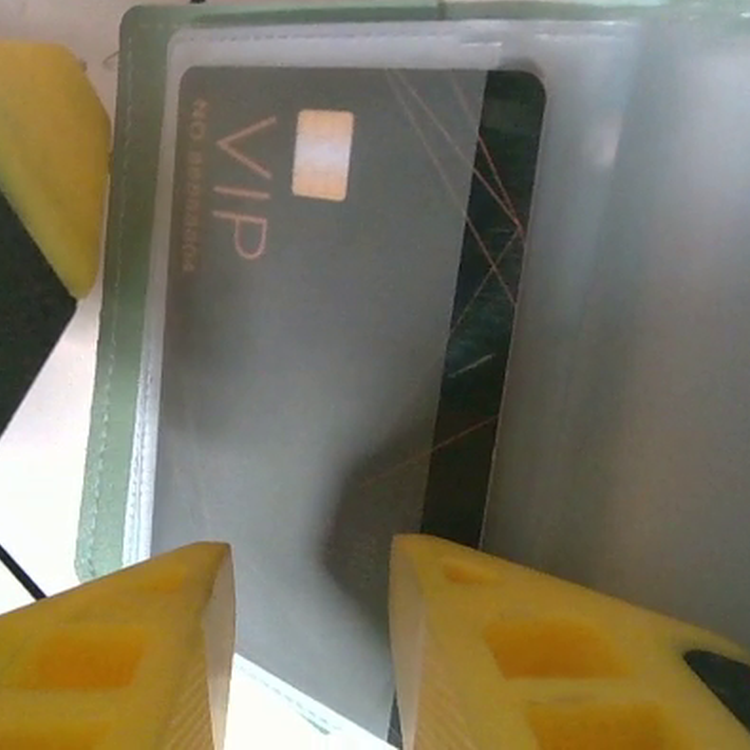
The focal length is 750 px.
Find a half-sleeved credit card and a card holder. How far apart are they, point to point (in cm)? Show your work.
Half-sleeved credit card: at (496, 295), depth ≈ 9.1 cm
Card holder: at (111, 314), depth ≈ 13.5 cm
Offset in the image plane ≈ 5.8 cm
Depth offset = 13.5 − 9.1 = 4.4 cm
Total distance = √(offset in the image plane² + depth offset²) = √(5.8² + 4.4²) = 7.3 cm
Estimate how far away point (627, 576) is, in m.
0.08
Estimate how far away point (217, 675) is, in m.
0.08
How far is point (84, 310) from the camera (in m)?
0.15
